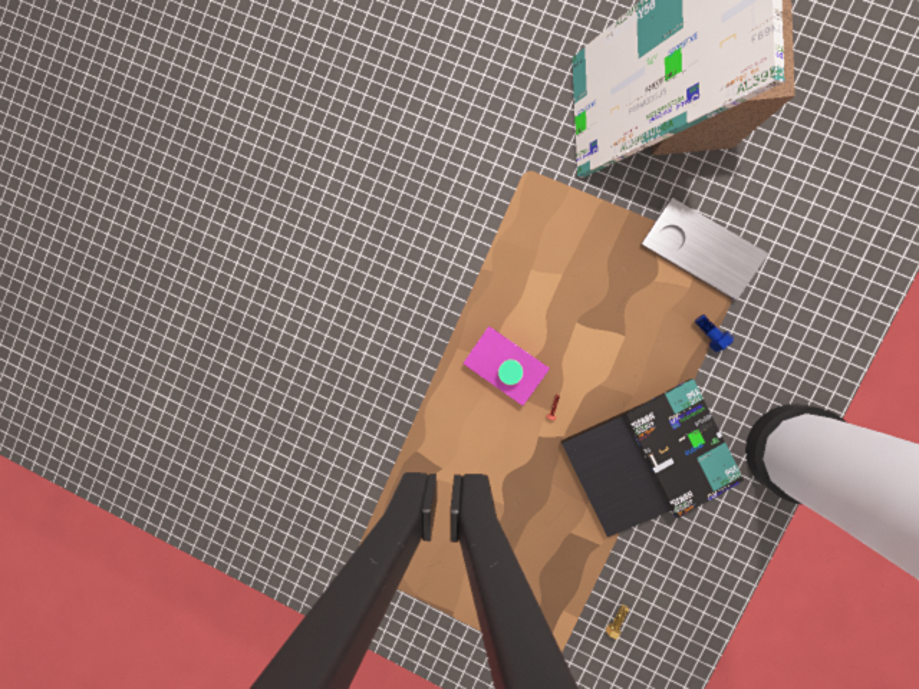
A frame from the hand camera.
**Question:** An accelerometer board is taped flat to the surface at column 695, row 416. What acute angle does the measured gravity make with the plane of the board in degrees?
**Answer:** 76

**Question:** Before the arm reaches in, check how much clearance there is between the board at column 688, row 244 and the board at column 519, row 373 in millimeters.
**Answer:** 146

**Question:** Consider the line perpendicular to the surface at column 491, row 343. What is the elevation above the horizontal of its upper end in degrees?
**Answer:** 90

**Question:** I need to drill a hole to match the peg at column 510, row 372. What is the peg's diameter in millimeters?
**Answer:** 22

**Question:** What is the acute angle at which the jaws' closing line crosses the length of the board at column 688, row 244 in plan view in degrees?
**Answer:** 32

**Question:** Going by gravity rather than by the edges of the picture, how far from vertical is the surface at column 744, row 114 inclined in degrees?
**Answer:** 0

